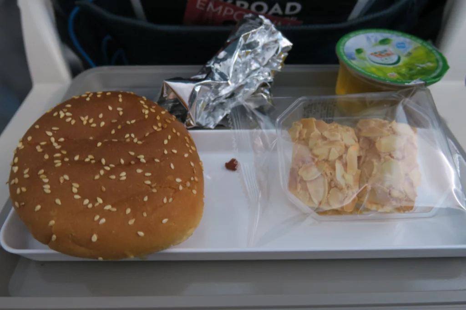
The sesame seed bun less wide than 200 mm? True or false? true
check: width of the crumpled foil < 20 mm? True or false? false
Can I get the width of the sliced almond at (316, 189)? About 11 mm.
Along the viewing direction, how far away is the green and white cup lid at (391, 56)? 289 mm.
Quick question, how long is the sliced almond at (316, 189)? Maybe 16 mm.
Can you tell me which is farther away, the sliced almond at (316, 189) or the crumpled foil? The crumpled foil is farther.
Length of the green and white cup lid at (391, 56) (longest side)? Around 75 mm, longest side.
